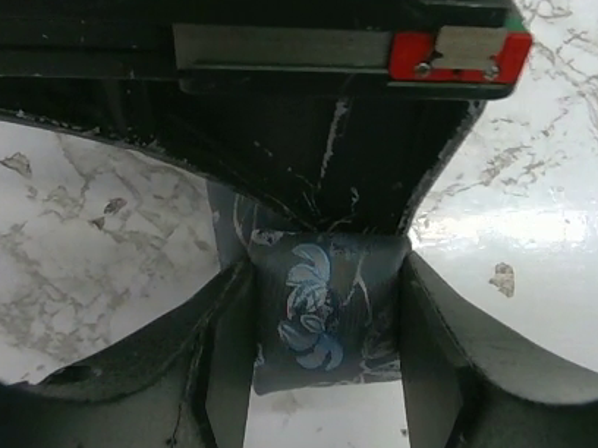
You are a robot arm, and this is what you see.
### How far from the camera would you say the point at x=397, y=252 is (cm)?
Roughly 13.4 centimetres

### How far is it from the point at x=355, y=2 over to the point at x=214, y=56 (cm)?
Roughly 2.2 centimetres

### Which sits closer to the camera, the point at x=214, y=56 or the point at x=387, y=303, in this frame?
The point at x=214, y=56

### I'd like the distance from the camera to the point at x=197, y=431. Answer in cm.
Roughly 7.8 centimetres

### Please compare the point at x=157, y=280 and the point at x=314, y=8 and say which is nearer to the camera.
The point at x=314, y=8

